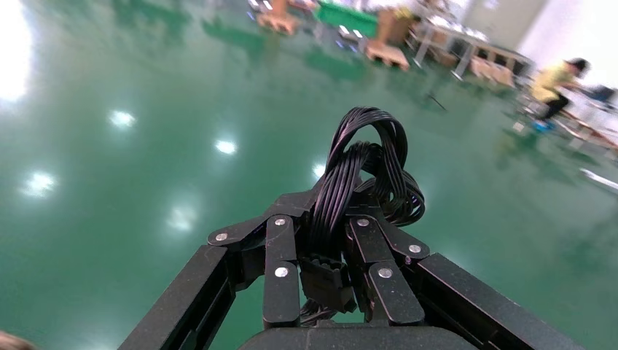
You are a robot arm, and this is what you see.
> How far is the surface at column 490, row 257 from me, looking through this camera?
252.9 centimeters
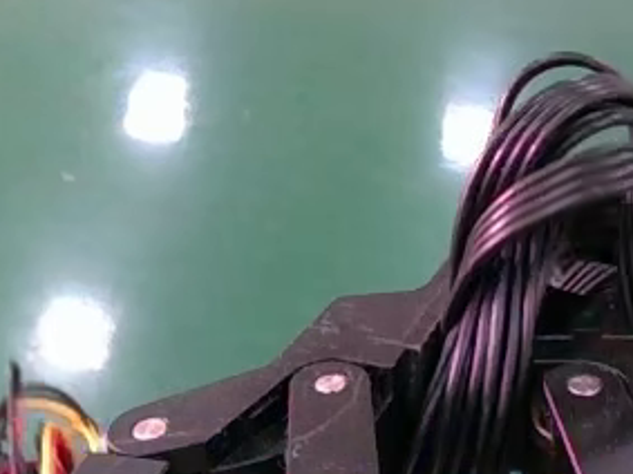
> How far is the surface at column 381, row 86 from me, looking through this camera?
256.2 centimeters
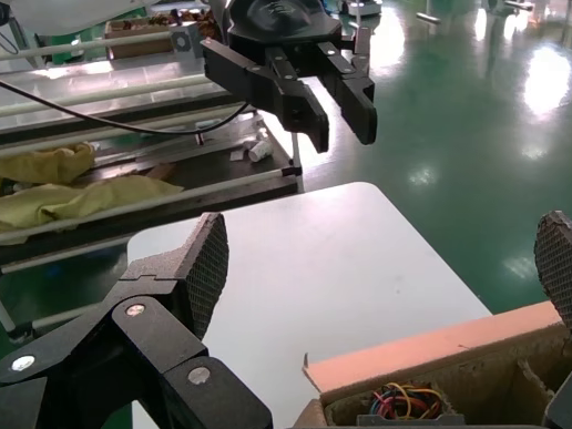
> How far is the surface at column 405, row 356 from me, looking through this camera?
42.8 centimeters
